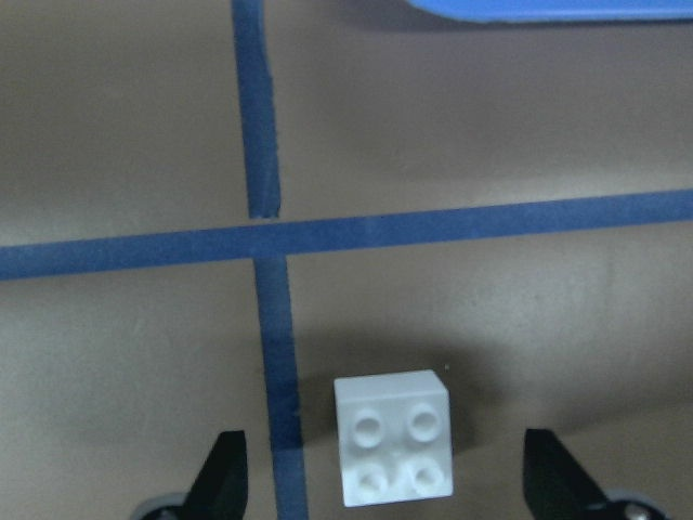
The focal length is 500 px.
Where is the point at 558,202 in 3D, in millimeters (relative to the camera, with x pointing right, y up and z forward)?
(68, 20, 164)

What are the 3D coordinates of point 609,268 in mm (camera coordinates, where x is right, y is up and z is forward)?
(86, -2, 167)

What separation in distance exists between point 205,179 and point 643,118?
142 millimetres

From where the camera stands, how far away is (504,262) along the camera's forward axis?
0.542 ft

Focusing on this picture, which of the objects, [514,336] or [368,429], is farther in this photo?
[514,336]

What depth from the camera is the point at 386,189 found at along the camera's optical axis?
161mm

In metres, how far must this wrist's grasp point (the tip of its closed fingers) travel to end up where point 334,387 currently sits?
0.025

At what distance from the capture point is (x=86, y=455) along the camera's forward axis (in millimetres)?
163

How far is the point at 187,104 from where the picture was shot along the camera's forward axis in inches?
6.12

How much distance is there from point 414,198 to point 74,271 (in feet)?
0.362

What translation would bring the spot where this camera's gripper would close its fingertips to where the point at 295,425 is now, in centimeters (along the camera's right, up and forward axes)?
(-3.0, 0.3, 0.6)

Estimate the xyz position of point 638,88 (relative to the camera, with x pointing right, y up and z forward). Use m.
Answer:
(0.093, 0.056, 0.161)

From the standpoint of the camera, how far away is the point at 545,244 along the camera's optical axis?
16.5 centimetres

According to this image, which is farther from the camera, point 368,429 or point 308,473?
point 308,473

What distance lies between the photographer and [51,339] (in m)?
0.160

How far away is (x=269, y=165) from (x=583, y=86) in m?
0.103

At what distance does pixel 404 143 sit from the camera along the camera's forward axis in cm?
16.0

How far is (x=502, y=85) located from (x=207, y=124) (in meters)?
0.094

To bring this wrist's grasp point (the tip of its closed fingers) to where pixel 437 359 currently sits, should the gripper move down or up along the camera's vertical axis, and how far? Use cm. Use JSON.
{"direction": "up", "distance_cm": 2.5}

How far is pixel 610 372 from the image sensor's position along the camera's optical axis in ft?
0.559

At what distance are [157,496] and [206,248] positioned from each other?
0.276ft

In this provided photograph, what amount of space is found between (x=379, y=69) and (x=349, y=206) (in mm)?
43

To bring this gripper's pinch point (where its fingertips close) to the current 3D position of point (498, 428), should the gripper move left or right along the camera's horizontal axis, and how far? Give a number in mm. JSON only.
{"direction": "right", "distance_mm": 38}

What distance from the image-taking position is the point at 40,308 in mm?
159
